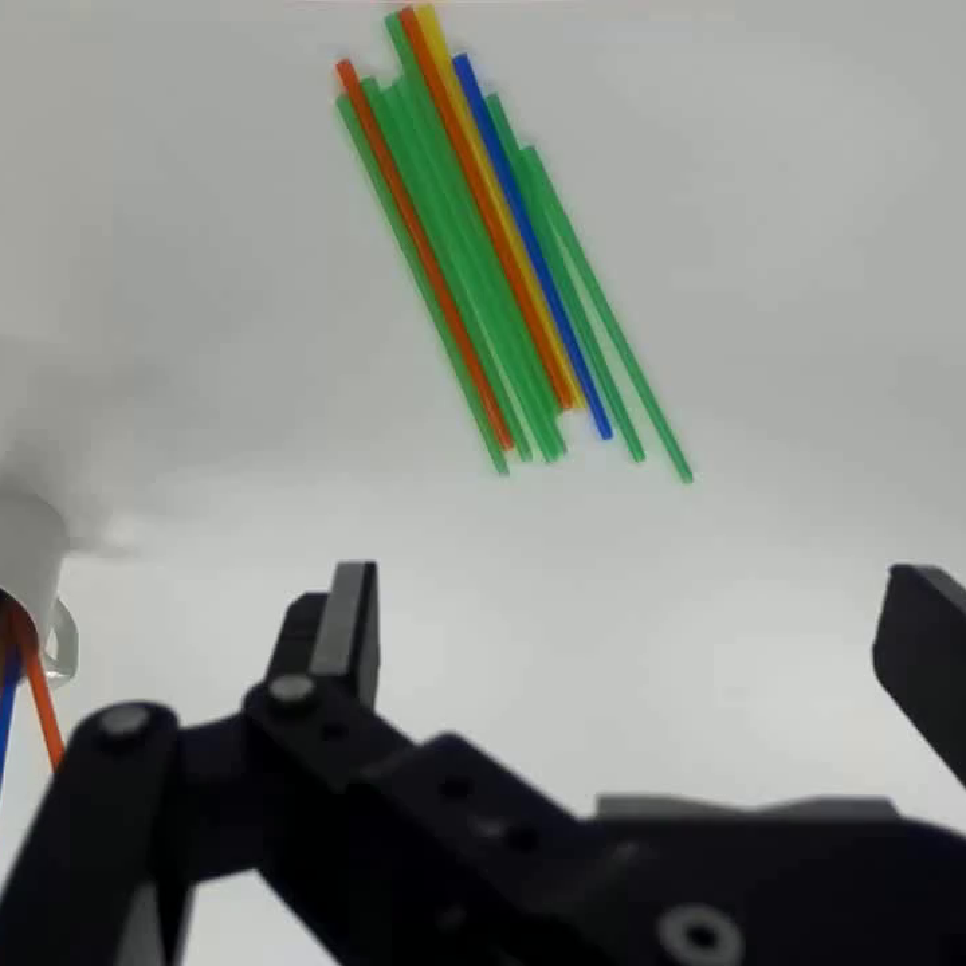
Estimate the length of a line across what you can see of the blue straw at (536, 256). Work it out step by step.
Actual span ≈ 24.7 cm
Opposite edges: (457, 55), (609, 438)
Apparent span = sqrt((609 - 457)^2 + (438 - 55)^2) = 412 px
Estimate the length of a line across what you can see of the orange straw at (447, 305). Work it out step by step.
Actual span ≈ 24.7 cm
Opposite edges: (341, 60), (509, 448)
Apparent span = sqrt((509 - 341)^2 + (448 - 60)^2) = 423 px
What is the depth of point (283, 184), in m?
0.50
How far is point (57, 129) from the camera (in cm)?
47.8
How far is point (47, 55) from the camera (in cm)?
46.2
